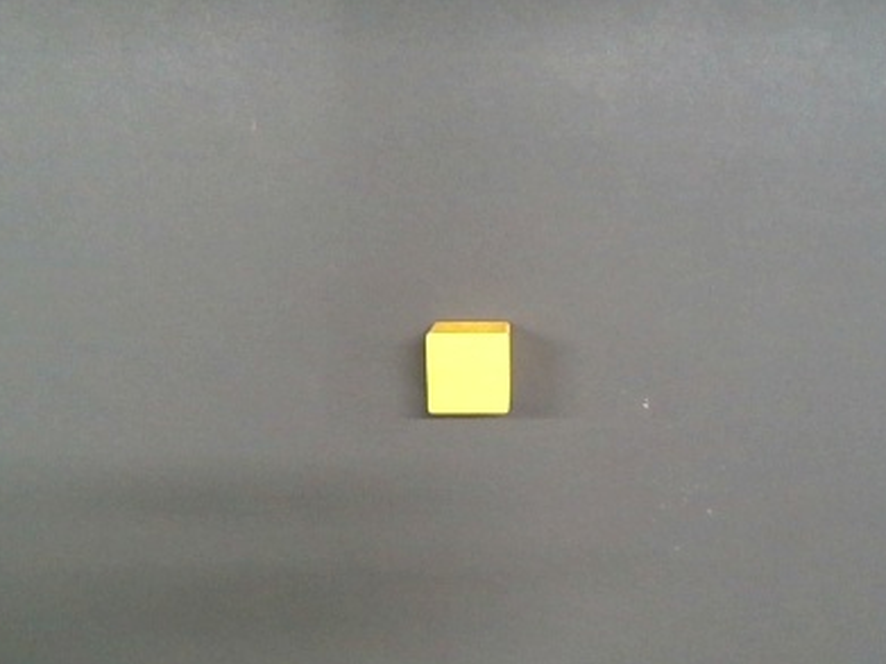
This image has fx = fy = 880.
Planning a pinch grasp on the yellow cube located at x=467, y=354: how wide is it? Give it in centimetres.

Roughly 4.9 centimetres.

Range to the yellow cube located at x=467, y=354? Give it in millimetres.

The yellow cube located at x=467, y=354 sits about 530 millimetres away.

